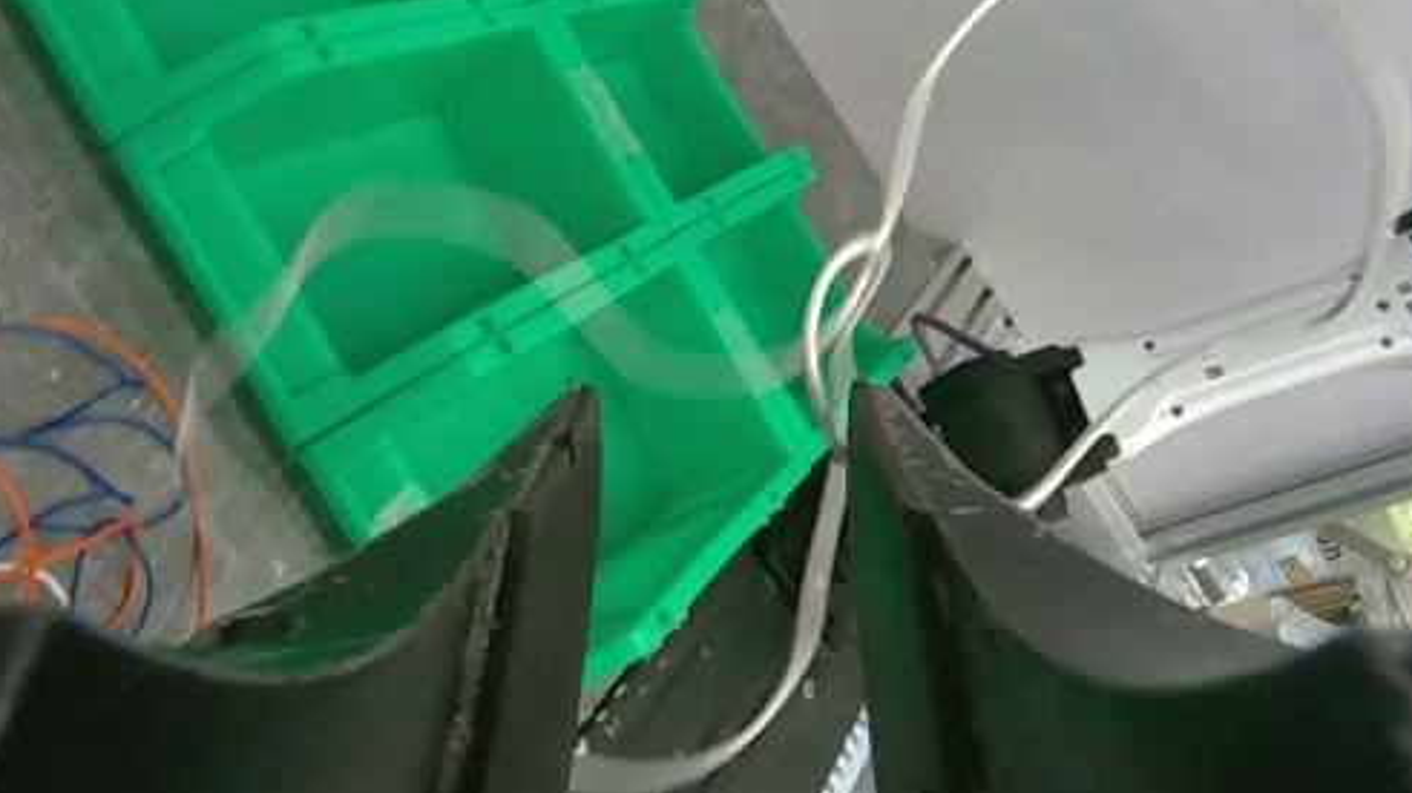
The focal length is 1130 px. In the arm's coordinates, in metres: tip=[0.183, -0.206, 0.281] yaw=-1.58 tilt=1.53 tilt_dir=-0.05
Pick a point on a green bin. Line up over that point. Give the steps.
Green bin: at (375, 90)
Going straight down, the gripper lands at: (29, 769)
Error right in the image ≈ 0.029 m
Error up in the image ≈ 0.250 m
Image right, in the arm's axes = (cos(yaw), sin(yaw)) = (cos(-1.58), sin(-1.58)) = (-0.009, -1.000)
Image up, in the arm's axes = (-sin(yaw), cos(yaw)) = (1.000, -0.009)
Move = error right × image right + error up × image up = 0.029 × (-0.009, -1.000) + 0.250 × (1.000, -0.009) = (0.250, -0.031) m
Goal = tip + move = (0.183, -0.206) + (0.250, -0.031) = (0.433, -0.237) m
Distance to move = √(0.250² + (-0.031)²) = 0.252 m
Lined up to begin with (within 0.02 m)? 0.252 ≥ 0.02, so no
